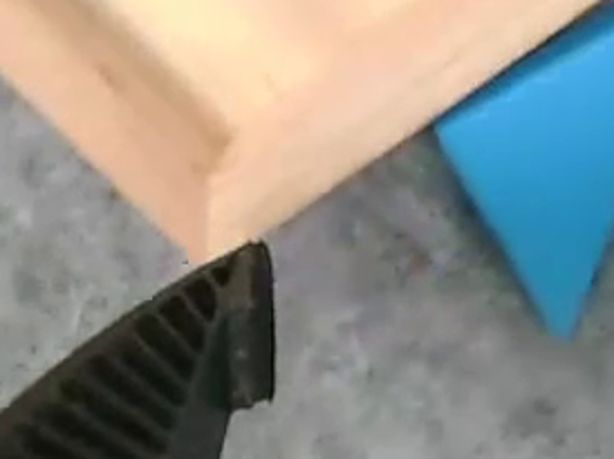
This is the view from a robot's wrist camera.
Between the blue triangle at pixel <568, 133> and the tray at pixel <357, 63>, how far is it?
1.1 in
In this picture, how far from the camera is the tray at pixel <357, 63>?
4.8 in
Could you estimate how far the blue triangle at pixel <568, 133> is from the camera?
4.9 in
Find the depth of the surface at <57, 231>.
5.7 in
